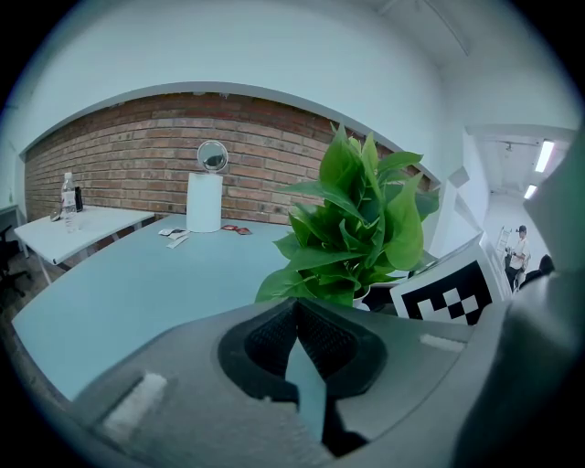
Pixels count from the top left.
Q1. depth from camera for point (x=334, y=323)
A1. about 7.0 centimeters

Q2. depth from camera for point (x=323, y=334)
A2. about 7.6 centimeters

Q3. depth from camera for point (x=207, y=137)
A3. about 54.8 centimeters

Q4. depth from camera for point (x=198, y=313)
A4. about 16.9 centimeters

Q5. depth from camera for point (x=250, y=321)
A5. about 6.9 centimeters

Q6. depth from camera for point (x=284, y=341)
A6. about 8.5 centimeters

